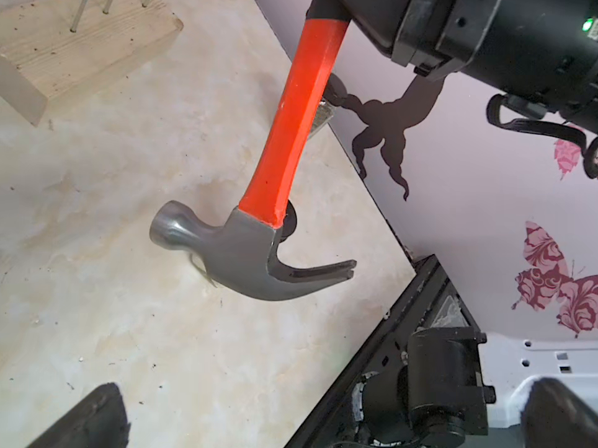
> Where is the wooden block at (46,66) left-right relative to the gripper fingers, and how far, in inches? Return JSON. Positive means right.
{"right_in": -9.1}
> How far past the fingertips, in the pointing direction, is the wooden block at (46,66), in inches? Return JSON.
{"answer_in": 11.3}
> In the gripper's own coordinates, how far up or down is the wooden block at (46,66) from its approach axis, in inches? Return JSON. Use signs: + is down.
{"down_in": -0.2}
